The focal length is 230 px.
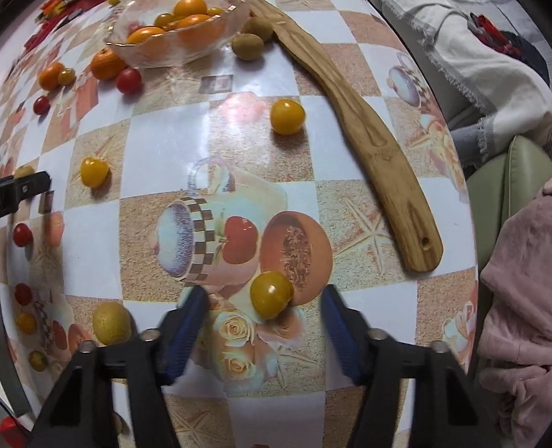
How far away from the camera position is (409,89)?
0.14 m

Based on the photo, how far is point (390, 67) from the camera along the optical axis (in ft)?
0.47

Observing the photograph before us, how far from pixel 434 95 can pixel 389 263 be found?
157 millimetres

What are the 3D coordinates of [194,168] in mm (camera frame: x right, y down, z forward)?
(-49, -34, 131)

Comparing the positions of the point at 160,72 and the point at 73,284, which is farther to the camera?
the point at 160,72

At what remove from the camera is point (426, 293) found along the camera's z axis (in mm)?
123

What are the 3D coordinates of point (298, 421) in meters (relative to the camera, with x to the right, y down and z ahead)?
(0.017, 0.131, 0.110)

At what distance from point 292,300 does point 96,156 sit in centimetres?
17.2

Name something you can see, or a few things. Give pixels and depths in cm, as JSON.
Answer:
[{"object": "wooden paddle", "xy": [362, 126], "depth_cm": 12.8}, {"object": "yellow tomato", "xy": [271, 294], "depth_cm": 10.5}]

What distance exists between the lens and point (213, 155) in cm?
13.3

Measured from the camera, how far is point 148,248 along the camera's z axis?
0.12 m

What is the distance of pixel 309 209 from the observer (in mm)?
131

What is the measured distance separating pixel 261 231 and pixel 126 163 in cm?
10.4

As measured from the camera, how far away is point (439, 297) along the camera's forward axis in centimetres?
12.2

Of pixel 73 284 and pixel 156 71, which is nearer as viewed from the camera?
pixel 73 284

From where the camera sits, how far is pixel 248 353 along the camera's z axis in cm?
11.7

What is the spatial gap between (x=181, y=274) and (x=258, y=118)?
10.9 cm
